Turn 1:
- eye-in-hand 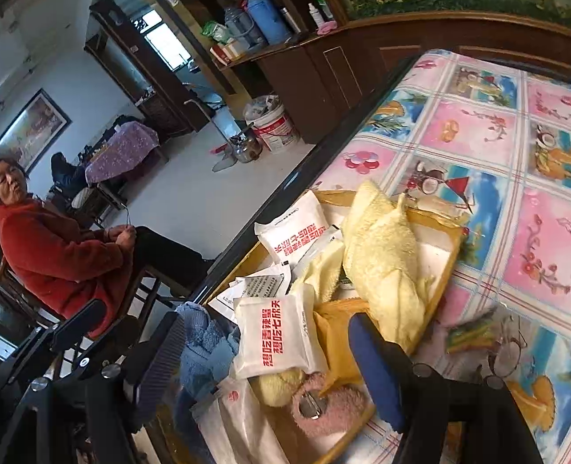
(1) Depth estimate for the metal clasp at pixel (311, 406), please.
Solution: 0.171 meters
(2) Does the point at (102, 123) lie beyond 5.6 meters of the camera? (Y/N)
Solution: N
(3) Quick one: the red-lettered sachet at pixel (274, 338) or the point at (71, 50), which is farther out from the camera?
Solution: the point at (71, 50)
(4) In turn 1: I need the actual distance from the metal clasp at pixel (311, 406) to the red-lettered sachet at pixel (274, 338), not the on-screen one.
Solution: 0.060 meters
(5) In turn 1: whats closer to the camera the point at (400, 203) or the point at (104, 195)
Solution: the point at (400, 203)
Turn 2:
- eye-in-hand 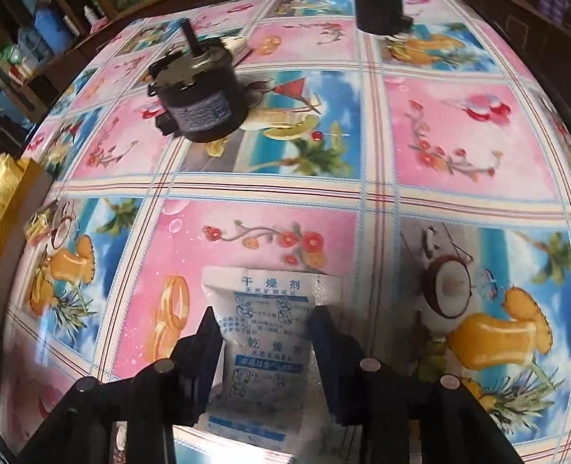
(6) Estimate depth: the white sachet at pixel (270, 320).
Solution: 0.123 meters
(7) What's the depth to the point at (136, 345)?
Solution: 0.134 meters
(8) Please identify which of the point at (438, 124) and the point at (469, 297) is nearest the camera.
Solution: the point at (469, 297)
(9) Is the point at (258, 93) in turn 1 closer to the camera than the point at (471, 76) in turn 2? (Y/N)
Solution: N
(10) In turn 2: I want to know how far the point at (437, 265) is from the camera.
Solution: 0.128 meters
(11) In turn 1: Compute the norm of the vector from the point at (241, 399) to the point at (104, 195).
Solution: 3.751 meters
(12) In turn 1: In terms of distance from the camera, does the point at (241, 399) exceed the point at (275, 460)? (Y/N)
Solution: Y
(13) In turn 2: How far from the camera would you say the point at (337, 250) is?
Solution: 0.141 meters
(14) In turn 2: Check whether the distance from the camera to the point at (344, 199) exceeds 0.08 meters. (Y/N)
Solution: Y
